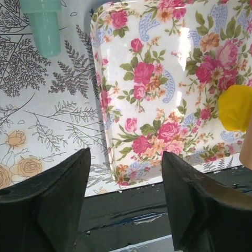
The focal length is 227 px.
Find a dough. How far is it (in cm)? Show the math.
Position in the image: (236, 107)
Edge pixels: (228, 131), (240, 84)
Size in the image = √((240 − 228)² + (131 − 84)²) = 49 px
Actual size ≈ 6.0 cm
Depth = focal length × actual size ÷ size in the image = 227 × 6.0 ÷ 49 = 27.8 cm
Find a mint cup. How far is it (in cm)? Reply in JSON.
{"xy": [42, 26], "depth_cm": 18.1}
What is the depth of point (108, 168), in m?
0.296
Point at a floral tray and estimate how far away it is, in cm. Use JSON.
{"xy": [156, 63], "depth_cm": 24.9}
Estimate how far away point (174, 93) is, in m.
0.272
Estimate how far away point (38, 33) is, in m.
0.184
